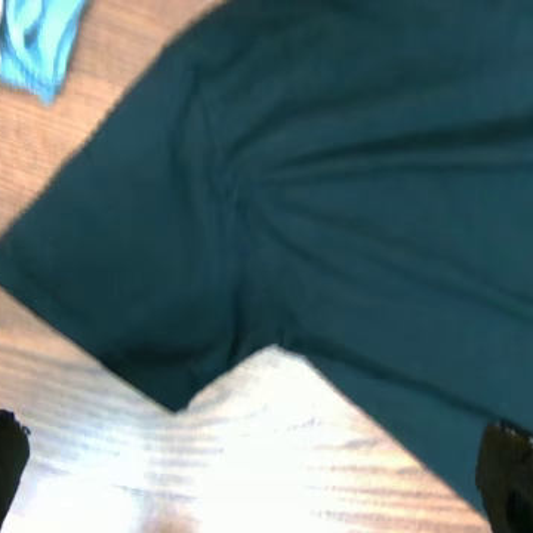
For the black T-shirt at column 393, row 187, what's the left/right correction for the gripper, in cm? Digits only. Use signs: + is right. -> +9.4
